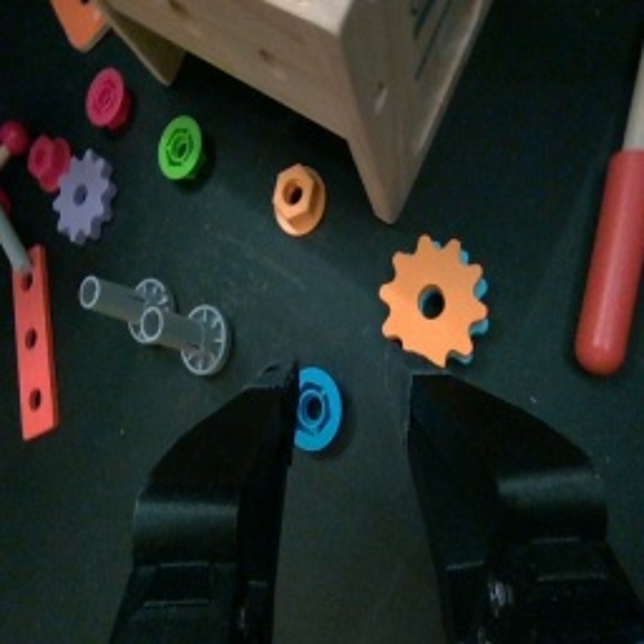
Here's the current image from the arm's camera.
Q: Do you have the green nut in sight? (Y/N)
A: Y
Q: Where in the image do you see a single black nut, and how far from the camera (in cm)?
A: I can't spot any single black nut.
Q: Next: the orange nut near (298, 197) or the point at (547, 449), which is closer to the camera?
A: The point at (547, 449)
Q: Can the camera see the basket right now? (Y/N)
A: N
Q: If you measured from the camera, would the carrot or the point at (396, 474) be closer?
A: No carrot in view, so I can't say.
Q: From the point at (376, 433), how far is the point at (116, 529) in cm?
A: 17.6 cm
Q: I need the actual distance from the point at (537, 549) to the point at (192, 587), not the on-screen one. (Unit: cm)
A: 6.1 cm
